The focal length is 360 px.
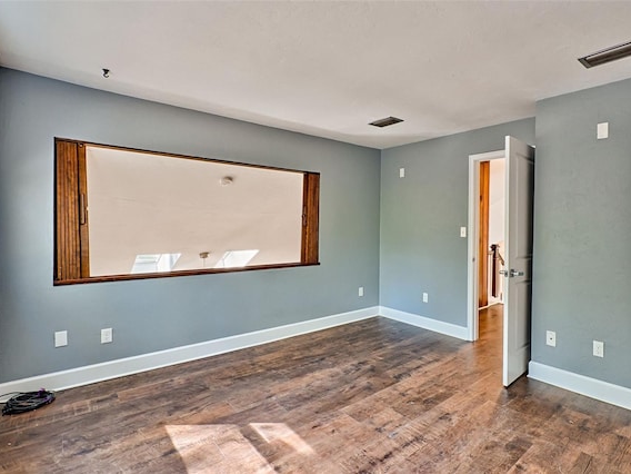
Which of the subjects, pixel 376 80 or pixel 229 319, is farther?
pixel 229 319

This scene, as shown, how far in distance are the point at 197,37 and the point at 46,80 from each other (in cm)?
145

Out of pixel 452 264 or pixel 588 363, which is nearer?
pixel 588 363

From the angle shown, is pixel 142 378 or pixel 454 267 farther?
pixel 454 267

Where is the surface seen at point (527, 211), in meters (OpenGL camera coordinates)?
(1.85, 0.22, -3.03)

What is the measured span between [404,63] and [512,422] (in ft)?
8.08

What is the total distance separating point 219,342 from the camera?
11.8 feet

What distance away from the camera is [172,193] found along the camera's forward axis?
128 inches

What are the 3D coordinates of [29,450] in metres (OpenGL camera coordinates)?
(-1.62, -1.21, -2.10)

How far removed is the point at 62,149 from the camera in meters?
2.79

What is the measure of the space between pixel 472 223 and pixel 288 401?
2714 millimetres

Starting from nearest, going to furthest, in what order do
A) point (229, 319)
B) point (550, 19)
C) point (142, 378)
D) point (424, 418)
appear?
point (550, 19)
point (424, 418)
point (142, 378)
point (229, 319)

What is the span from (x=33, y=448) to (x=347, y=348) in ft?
8.30

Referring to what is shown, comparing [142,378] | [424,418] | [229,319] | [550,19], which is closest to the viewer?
[550,19]

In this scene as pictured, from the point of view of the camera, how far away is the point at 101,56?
233 centimetres

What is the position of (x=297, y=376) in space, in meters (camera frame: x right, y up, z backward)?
(-0.15, -1.20, -3.07)

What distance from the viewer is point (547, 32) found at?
1895mm

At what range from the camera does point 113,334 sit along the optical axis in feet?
9.95

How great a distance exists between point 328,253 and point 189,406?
95.2 inches

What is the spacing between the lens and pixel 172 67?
8.05 feet

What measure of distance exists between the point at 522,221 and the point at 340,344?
7.14 ft

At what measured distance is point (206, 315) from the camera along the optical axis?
11.5ft

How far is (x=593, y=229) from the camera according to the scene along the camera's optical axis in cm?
261
